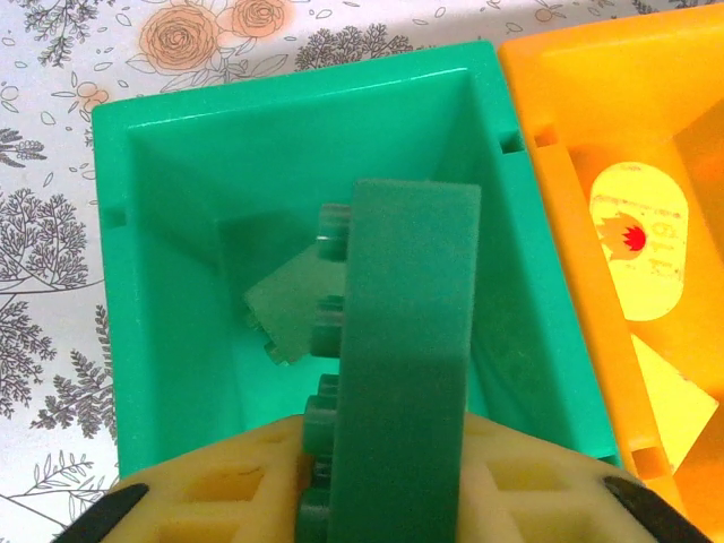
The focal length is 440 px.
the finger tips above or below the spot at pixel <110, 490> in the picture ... above
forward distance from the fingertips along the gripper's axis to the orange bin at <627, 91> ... 10 cm
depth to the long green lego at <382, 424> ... 7 cm
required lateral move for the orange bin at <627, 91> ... right
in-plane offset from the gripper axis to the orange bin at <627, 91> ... right 9 cm, then up 6 cm
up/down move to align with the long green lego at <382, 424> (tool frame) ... up 2 cm
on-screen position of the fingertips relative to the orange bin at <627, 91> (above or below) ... below
